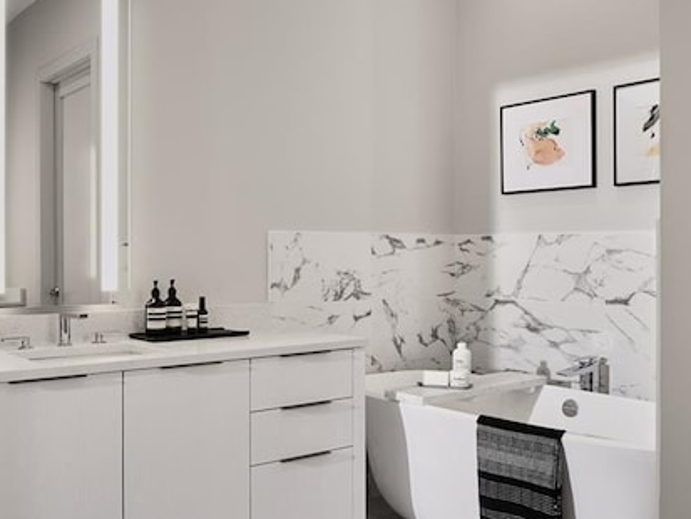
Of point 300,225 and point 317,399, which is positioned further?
point 300,225

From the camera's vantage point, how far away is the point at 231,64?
3.24 metres

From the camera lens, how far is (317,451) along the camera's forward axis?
9.01 feet

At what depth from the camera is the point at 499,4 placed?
12.7 ft

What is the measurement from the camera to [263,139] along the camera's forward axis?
3337 mm

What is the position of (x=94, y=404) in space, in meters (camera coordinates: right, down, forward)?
(-0.73, 0.42, 2.24)

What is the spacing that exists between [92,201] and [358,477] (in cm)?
143

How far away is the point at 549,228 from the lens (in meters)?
3.61

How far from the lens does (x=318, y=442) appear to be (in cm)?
275

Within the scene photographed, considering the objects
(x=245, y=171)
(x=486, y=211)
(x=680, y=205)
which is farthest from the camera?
(x=486, y=211)

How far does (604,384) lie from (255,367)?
1602mm

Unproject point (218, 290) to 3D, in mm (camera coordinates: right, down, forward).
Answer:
(-523, 128, 3176)

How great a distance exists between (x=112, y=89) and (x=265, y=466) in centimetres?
150

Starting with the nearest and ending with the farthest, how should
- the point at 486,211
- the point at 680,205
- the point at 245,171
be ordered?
the point at 680,205
the point at 245,171
the point at 486,211

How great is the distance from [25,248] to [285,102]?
129 centimetres

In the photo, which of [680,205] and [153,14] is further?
[153,14]

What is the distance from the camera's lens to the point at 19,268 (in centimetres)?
269

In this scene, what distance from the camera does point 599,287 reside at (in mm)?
3385

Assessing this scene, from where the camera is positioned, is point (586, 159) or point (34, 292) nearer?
point (34, 292)

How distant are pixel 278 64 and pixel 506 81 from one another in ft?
3.86

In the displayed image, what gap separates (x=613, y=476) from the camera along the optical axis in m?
2.37

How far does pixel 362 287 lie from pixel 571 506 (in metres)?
1.50

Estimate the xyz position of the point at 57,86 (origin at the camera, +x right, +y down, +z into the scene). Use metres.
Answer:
(-1.04, -0.63, 2.80)
